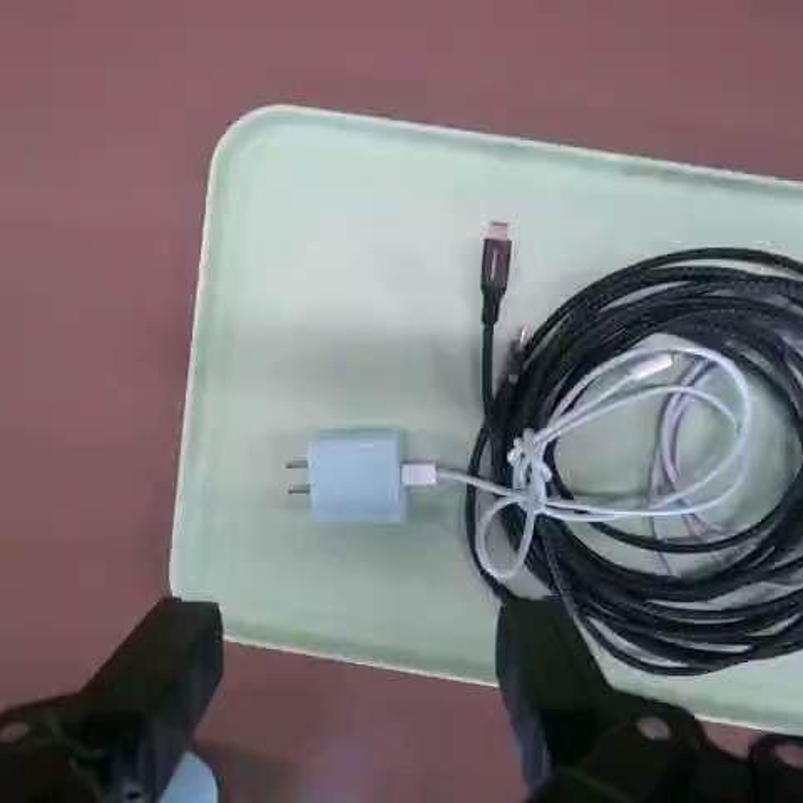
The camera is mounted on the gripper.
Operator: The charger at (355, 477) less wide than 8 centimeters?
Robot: yes
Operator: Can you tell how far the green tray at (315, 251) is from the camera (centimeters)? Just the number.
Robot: 31.4
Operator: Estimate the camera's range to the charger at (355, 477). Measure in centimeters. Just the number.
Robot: 31.5
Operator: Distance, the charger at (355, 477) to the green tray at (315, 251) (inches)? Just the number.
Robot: 4.4
